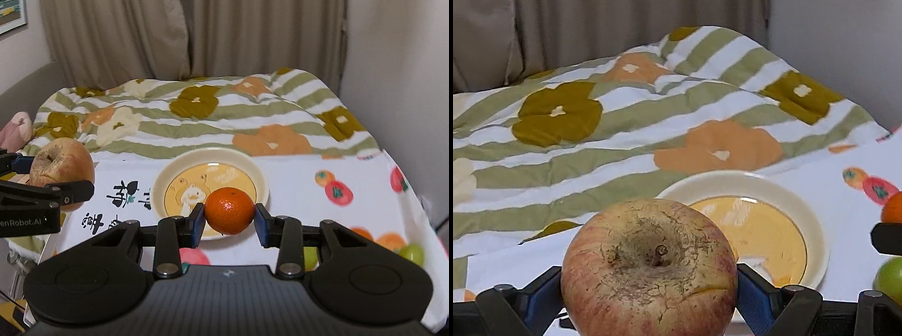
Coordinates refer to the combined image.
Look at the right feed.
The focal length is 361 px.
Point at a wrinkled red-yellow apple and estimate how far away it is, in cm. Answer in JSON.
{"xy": [649, 285], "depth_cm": 11.2}
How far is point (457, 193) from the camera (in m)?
0.756
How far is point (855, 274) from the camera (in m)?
0.331
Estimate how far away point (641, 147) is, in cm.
82.9
